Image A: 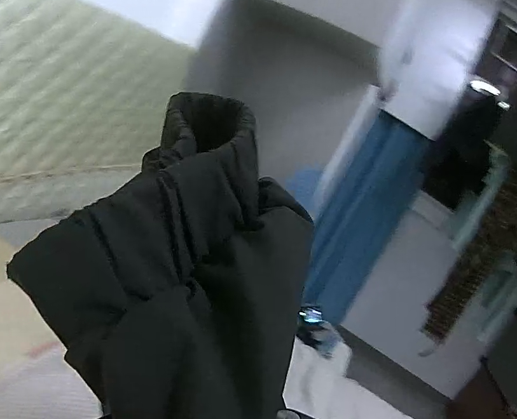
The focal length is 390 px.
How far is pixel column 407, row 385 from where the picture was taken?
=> 2.15 meters
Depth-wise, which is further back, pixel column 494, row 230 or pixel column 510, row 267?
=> Pixel column 510, row 267
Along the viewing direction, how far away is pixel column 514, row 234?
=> 1.17 meters
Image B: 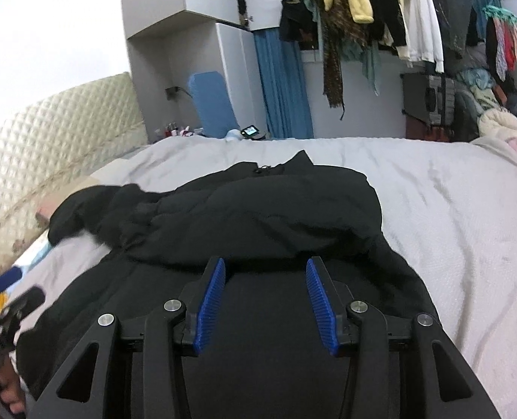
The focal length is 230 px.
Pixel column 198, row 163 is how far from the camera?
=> 0.82 meters
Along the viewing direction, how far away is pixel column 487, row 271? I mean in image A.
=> 1.28 meters
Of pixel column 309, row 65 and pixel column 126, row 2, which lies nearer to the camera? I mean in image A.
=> Pixel column 126, row 2
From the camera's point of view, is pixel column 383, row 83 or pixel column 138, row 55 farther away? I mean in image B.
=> Pixel column 383, row 83
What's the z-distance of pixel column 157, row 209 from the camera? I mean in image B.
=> 0.39 meters
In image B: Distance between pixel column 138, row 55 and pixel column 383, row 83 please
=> 2.06 meters
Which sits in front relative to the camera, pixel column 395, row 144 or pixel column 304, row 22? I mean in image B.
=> Pixel column 395, row 144
